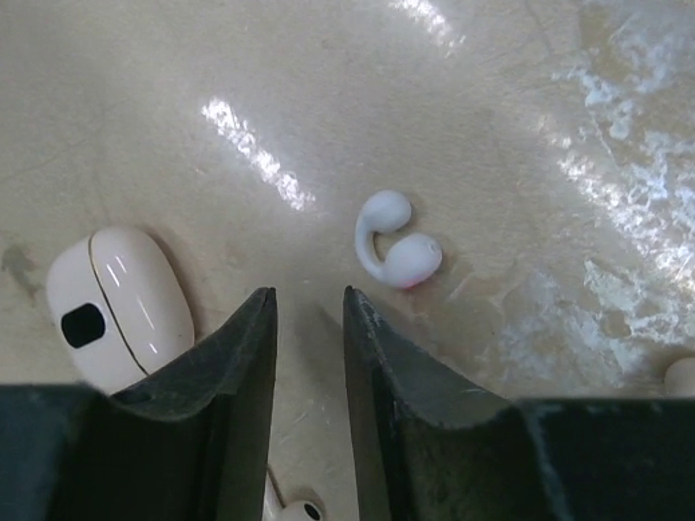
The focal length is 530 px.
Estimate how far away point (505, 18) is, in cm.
14.2
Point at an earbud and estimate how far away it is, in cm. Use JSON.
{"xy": [414, 257], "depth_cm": 14.6}
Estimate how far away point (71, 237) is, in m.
0.195
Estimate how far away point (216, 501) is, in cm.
6.4
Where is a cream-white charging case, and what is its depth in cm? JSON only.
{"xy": [119, 308], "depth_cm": 16.4}
